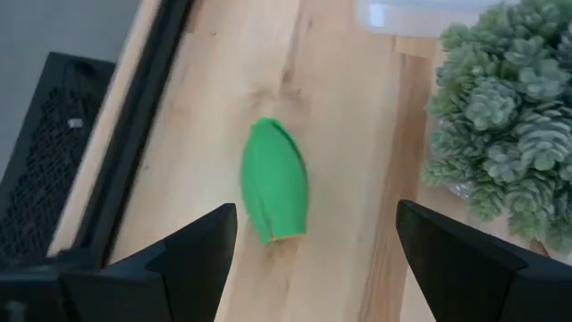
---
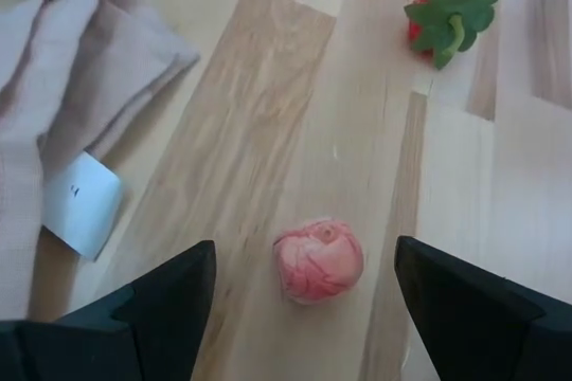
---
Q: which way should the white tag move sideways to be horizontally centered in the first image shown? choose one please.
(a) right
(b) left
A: (b)
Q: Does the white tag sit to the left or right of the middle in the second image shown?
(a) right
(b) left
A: (b)
